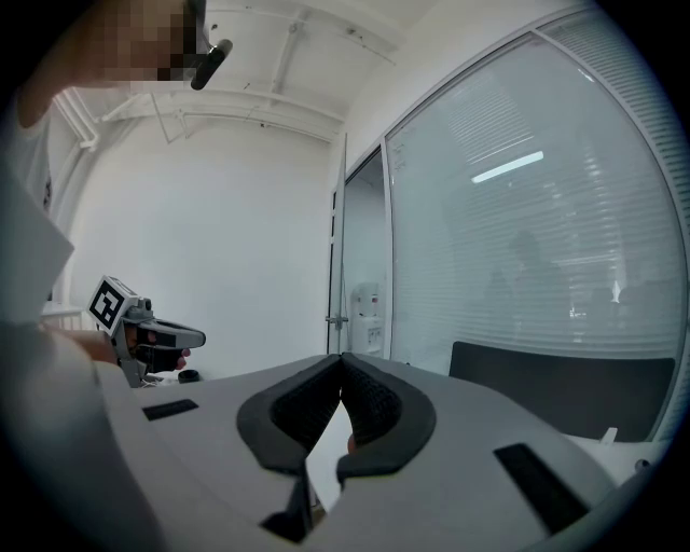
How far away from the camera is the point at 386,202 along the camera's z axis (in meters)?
1.03

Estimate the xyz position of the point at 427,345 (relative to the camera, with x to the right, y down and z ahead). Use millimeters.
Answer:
(404, 351, 705)

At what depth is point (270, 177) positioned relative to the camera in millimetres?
1747

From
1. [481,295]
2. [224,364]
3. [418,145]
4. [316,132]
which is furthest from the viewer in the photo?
[316,132]

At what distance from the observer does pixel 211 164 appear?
4.628ft

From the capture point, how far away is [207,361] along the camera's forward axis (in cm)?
131.1

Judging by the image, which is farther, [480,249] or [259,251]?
[259,251]

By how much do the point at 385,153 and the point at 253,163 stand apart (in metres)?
1.63

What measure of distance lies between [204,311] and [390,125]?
2411 millimetres

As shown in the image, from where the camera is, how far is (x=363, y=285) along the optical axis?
69.11 inches

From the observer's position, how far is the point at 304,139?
77.89 inches

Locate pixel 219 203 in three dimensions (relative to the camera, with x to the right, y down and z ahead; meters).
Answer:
(-1.394, -0.786, 1.475)

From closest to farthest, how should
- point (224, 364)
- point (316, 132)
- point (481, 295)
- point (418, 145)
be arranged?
point (481, 295), point (418, 145), point (224, 364), point (316, 132)

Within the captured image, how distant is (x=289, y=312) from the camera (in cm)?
177.1

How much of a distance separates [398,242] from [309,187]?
63.84 inches

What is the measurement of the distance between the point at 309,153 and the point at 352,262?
1713 mm

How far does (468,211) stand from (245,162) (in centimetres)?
231.8

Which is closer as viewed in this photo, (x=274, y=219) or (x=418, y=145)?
(x=418, y=145)

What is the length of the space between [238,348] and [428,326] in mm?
1812

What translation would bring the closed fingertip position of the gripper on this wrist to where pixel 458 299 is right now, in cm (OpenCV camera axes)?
(49.0, 5.6, 49.5)

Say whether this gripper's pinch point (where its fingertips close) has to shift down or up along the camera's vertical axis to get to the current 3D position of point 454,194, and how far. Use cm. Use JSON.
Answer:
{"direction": "up", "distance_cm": 41.8}

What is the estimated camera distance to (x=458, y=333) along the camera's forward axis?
22.88 inches

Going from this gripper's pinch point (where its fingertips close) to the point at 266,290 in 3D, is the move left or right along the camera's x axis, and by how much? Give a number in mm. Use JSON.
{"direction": "left", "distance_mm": 841}

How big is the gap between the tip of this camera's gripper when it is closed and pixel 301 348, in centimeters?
194.9

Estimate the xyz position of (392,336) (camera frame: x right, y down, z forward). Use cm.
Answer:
(28.7, 37.5, 90.3)

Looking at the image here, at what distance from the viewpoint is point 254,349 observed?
156.2 centimetres

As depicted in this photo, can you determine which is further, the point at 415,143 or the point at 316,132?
the point at 316,132
